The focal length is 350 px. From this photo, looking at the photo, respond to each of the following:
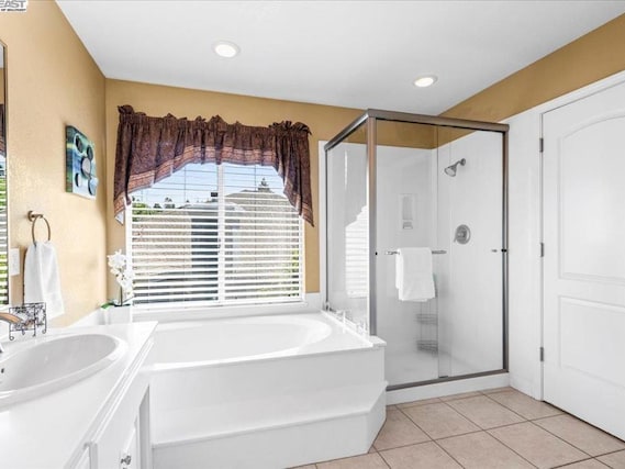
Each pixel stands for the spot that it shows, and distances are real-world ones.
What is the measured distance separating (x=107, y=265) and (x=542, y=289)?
323 centimetres

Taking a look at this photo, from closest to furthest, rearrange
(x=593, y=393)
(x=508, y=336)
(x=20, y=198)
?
(x=20, y=198), (x=593, y=393), (x=508, y=336)

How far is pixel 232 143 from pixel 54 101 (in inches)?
50.2

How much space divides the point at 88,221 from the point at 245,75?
60.0 inches

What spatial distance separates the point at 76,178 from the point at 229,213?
117 centimetres

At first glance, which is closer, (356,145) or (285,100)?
(356,145)

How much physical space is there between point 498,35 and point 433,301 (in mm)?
1828

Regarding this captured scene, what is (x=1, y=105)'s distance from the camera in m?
1.35

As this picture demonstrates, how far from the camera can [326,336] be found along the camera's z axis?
240 cm

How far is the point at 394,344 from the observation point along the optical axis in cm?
259

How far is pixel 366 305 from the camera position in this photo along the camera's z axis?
244 cm

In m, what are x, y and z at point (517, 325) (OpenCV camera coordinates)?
(1.56, 0.69, 2.68)

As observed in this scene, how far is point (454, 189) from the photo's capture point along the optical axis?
2692mm

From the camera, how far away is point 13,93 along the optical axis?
1456 millimetres

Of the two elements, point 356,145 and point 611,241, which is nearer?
point 611,241

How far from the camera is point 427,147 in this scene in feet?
8.53

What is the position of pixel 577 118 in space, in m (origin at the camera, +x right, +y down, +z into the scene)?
(1.67, -0.74, 2.23)

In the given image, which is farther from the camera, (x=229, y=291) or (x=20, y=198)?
(x=229, y=291)

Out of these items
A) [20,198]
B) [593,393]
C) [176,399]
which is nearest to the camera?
[20,198]

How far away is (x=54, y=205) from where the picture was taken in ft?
5.96

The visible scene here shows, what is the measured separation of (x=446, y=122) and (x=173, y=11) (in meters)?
1.92

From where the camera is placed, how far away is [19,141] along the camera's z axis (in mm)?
1484

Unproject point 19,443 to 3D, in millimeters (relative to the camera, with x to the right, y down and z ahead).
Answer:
(-589, 419, 692)
